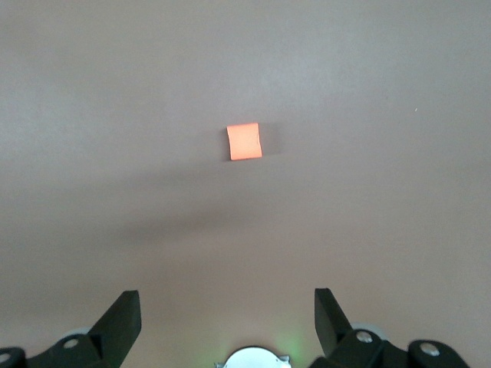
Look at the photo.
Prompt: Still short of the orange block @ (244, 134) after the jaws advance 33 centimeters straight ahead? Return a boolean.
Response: True

